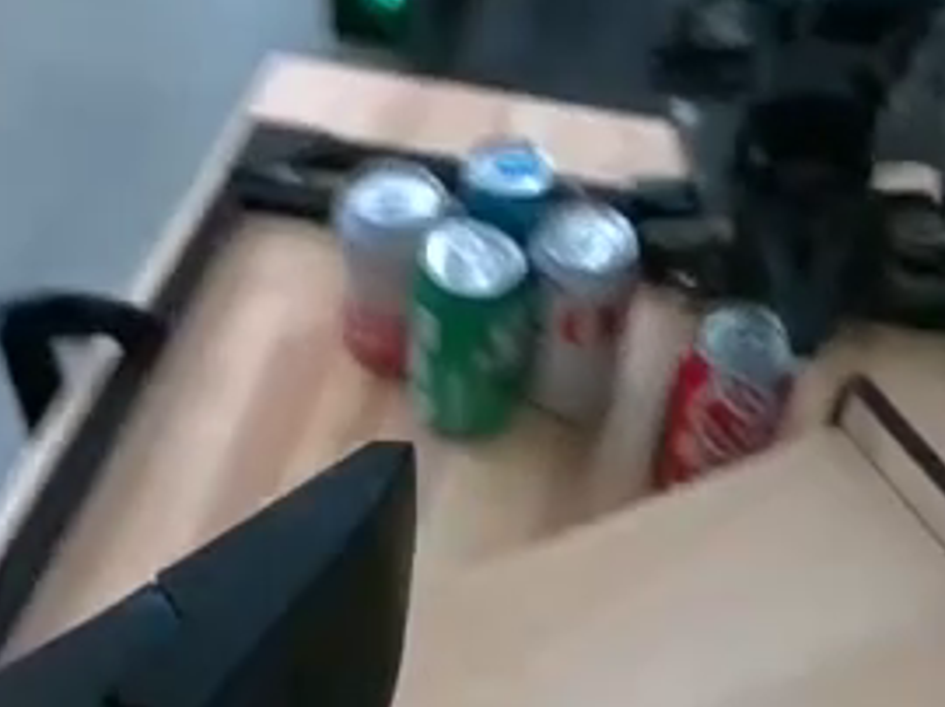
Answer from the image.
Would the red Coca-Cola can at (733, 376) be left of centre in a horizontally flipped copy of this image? yes
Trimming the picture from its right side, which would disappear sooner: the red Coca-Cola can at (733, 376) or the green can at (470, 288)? the red Coca-Cola can
